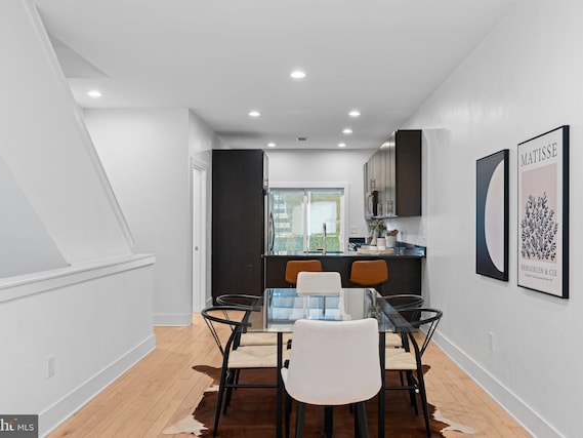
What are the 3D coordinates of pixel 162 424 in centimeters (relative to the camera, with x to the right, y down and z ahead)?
(-81, 128, 317)

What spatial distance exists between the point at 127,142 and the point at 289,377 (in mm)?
4578

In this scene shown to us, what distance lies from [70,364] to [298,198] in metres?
6.64

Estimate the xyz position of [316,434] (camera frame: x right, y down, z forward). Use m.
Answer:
(0.15, 1.27, 2.98)

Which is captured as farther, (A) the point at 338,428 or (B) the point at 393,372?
(B) the point at 393,372

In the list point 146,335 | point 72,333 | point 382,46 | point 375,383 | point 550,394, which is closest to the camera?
point 375,383

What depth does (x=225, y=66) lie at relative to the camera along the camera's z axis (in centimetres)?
450

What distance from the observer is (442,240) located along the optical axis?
504 centimetres

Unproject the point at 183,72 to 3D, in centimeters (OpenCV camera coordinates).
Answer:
(-99, -136, 467)

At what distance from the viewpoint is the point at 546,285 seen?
2.79 m

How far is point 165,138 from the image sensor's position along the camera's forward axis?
20.0ft

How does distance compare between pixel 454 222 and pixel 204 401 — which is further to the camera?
pixel 454 222

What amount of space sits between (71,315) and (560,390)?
2.96 meters

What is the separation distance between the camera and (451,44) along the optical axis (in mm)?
3923

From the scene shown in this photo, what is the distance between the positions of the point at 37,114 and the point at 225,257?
4.30 m

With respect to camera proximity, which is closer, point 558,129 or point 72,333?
point 558,129

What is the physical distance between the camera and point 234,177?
7.25m

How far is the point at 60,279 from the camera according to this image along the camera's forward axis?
3.16 m

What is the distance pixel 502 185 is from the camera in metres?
3.42

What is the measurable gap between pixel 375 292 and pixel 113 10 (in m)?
2.77

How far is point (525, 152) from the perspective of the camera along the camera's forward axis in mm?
3085

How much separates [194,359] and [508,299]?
2814 millimetres

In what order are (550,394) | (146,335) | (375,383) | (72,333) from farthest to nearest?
(146,335)
(72,333)
(550,394)
(375,383)
